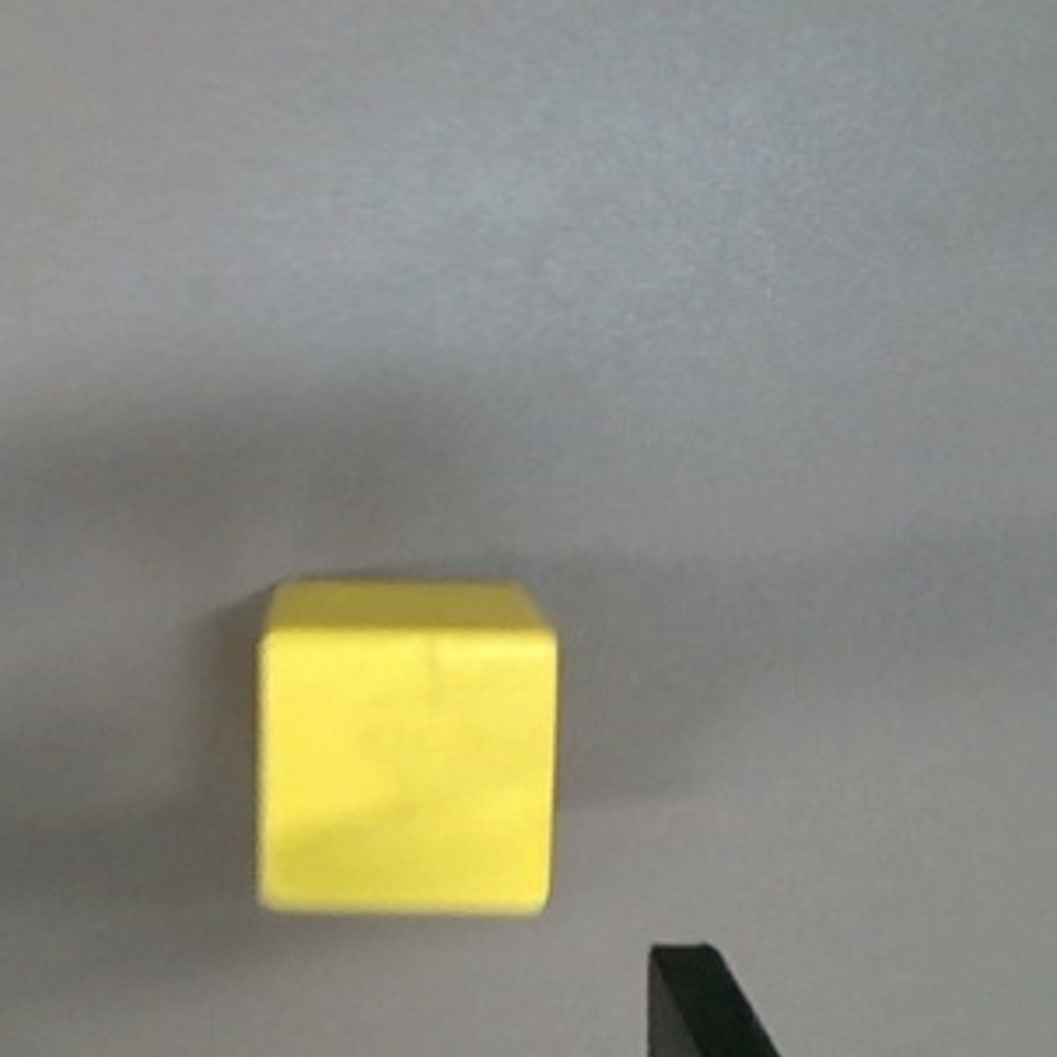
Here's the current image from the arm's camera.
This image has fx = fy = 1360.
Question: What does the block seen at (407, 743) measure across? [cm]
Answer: Somewhere near 5.0 centimeters.

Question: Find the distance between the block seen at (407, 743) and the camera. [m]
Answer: About 0.230 meters from the camera.

